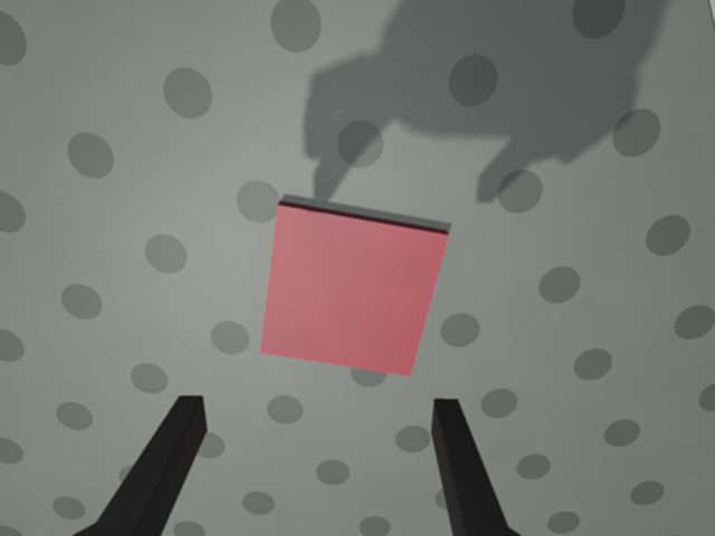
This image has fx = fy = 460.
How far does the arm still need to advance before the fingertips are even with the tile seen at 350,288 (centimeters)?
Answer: 9.7 cm along the approach axis.
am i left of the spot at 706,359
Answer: yes
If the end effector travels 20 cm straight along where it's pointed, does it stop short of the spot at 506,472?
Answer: no
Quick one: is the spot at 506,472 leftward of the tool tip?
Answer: no
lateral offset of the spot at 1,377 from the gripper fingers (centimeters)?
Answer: Approximately 18.6 cm to the left.
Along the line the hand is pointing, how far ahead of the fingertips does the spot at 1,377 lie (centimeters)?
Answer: I'd say 10.8 cm.
